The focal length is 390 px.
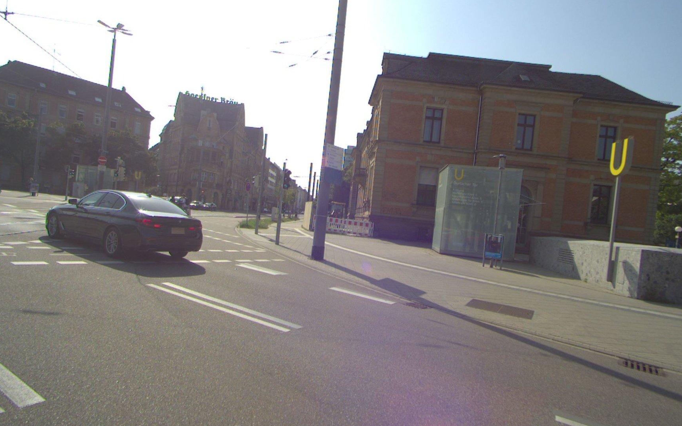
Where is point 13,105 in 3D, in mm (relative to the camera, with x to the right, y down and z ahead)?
(-53789, -16959, 62473)

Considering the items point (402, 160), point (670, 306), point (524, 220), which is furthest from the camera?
point (524, 220)

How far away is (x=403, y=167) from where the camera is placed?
1088 inches

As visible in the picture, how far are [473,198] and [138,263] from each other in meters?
15.0

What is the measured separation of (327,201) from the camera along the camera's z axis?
43.1 feet

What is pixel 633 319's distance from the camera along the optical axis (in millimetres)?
8433

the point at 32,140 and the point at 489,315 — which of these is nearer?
the point at 489,315

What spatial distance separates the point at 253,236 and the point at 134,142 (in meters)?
54.4

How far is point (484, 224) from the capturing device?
1866 cm

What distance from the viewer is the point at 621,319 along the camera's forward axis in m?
8.26

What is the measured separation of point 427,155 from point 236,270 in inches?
825

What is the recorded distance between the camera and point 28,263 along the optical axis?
6.74 m

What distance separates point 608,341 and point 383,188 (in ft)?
69.7

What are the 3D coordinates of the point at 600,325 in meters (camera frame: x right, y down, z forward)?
(4.99, 2.09, 7.64)

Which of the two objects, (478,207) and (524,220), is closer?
(478,207)

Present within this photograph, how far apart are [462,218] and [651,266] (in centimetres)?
841

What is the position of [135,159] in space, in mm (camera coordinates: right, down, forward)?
(-35141, -8769, 65689)

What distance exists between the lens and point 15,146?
168 ft

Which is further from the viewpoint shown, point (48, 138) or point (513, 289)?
point (48, 138)

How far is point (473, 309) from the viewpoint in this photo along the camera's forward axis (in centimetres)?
811

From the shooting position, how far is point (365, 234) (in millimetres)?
27329

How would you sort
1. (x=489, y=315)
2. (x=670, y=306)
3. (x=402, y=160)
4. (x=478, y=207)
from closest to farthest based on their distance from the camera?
(x=489, y=315) < (x=670, y=306) < (x=478, y=207) < (x=402, y=160)

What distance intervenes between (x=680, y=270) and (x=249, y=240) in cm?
1501
